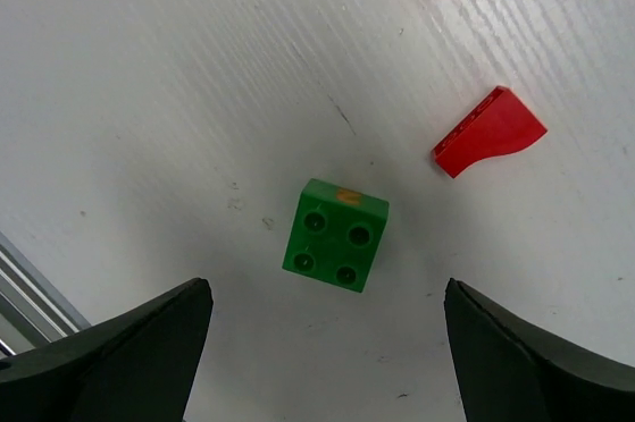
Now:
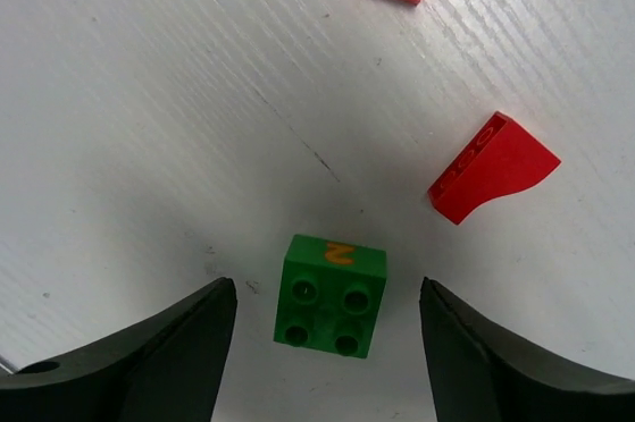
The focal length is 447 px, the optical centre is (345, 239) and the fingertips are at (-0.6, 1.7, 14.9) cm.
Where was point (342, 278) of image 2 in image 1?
[349, 215]
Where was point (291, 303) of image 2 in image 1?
[302, 233]
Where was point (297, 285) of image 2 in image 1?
[309, 216]
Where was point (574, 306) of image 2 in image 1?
[549, 270]
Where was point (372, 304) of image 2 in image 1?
[372, 240]
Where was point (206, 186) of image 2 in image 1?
[238, 128]
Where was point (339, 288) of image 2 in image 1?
[345, 223]
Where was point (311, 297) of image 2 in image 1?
[320, 229]
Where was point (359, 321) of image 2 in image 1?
[360, 254]
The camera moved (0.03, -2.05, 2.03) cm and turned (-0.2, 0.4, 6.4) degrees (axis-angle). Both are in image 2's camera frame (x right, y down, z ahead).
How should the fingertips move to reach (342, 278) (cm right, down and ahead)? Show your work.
Match in image 1: (349, 215)
Lens distortion: small
With the camera's turn undone = (349, 215) rotated by (0.2, -0.4, -6.4) degrees = (343, 213)
Parallax in y = 213 − 278 = -65 px
Pixels from centre = 213 − 239 = -26 px
Depth = (focal length × move down − pixels from centre × move ahead) / parallax = (447 × (-2.05) − (-26) × 2.03) / (-65) = (-916.35 − (-52.78)) / (-65) = -863.57 / (-65) = 13.3 cm
Right of the camera = (x − centre x) × depth / focal length = (342 − 345) × 13.3 / 447 = -0.1 cm
Down from the camera = (y − centre y) × depth / focal length = (278 − 239) × 13.3 / 447 = 1.2 cm
Offset = (right, down, depth) − fingertips = (-0.1, 1.2, 13.3) − (-0.6, 1.7, 14.9) = (0.5, -0.5, -1.6) cm
If I closed now, would that point be between the fingertips? maybe
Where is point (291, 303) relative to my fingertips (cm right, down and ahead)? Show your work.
Match in image 1: (302, 233)
Lens distortion: small
With the camera's turn undone = (302, 233) rotated by (0.2, -0.4, -6.4) degrees = (298, 236)
Parallax in y = 236 − 303 = -67 px
Pixels from centre = 236 − 239 = -3 px
Depth = (focal length × move down − pixels from centre × move ahead) / parallax = (447 × (-2.05) − (-3) × 2.03) / (-67) = (-916.35 − (-6.09)) / (-67) = -910.26 / (-67) = 13.6 cm
Right of the camera = (x − centre x) × depth / focal length = (291 − 345) × 13.6 / 447 = -1.6 cm
Down from the camera = (y − centre y) × depth / focal length = (303 − 239) × 13.6 / 447 = 1.9 cm
Offset = (right, down, depth) − fingertips = (-1.6, 1.9, 13.6) − (-0.6, 1.7, 14.9) = (-1.0, 0.2, -1.3) cm
If I closed now, would that point be between the fingertips? yes
